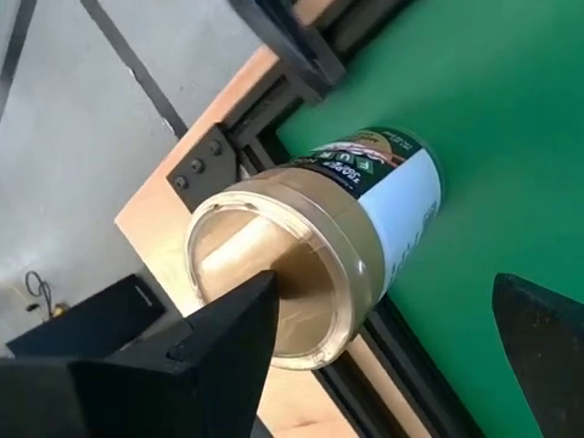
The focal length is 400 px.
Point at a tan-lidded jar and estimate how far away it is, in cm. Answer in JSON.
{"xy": [304, 224], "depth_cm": 10.2}
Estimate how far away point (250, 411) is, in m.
0.085
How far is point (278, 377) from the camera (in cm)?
31.1
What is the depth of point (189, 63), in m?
1.293
